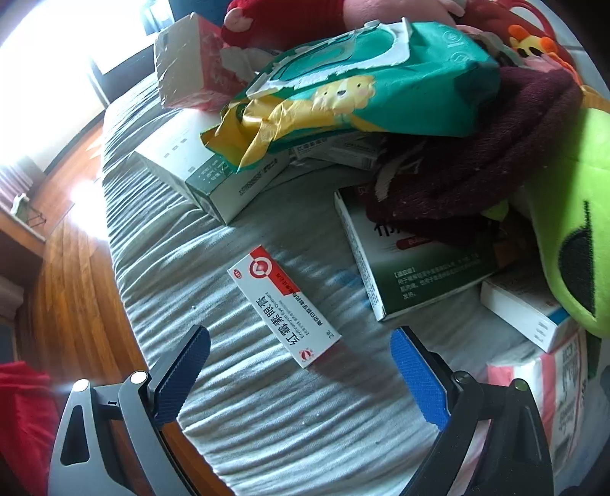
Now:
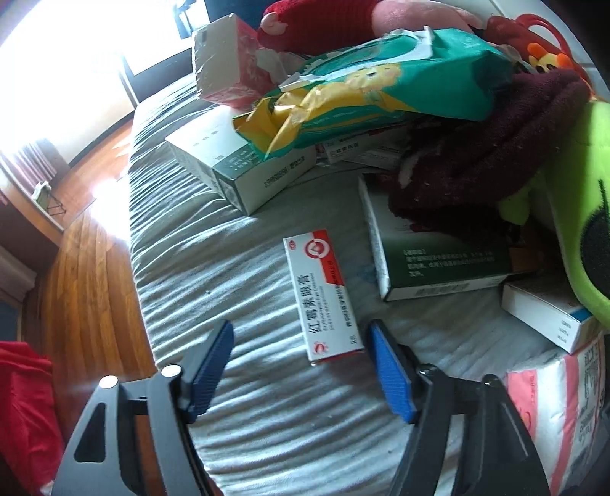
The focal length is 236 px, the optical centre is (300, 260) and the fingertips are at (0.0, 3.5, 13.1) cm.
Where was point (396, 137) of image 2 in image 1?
[368, 137]
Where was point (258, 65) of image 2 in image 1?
[223, 66]
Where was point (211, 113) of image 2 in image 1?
[179, 117]
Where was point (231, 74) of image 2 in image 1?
[195, 80]
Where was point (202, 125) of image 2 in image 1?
[171, 132]
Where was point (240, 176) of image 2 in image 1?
[214, 190]
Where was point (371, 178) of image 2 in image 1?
[347, 193]
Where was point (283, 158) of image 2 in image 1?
[255, 167]
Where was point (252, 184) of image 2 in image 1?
[226, 195]
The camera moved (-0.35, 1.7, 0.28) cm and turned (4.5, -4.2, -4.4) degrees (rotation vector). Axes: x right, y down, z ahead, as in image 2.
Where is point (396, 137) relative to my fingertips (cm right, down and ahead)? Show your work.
Same point in image 1: (368, 137)
Lens distortion: too large to triangulate
Depth ≈ 14.9 cm
Right of the camera ≈ 7.2 cm
Down from the camera ≈ -9.2 cm
From the fingertips = (right, down, depth) - fingertips = (7.2, -9.2, 14.9) - (0.0, 3.5, 13.1) = (7.2, -12.7, 1.8) cm
Between the fingers? no
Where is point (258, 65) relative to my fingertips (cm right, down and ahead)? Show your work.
Same point in image 1: (223, 66)
Lens distortion: significant, but it mostly cancels in the depth
With the camera's turn undone = (223, 66) rotated by (-4.5, 4.2, 4.4) degrees = (259, 94)
Parallax in y = 94 - 65 = 29 px
Pixels from centre = 94 - 260 = -166 px
Depth = (focal length · move down - pixels from centre · move ahead) / parallax = (236 · 1.7 - (-166) · 0.28) / 29 = (401.2 - (-46.48)) / 29 = 447.68 / 29 = 15.4 cm
Right of the camera ≈ -3.8 cm
Down from the camera ≈ -17.3 cm
From the fingertips = (right, down, depth) - fingertips = (-3.8, -17.3, 15.4) - (0.0, 3.5, 13.1) = (-3.8, -20.8, 2.3) cm
Between the fingers? no
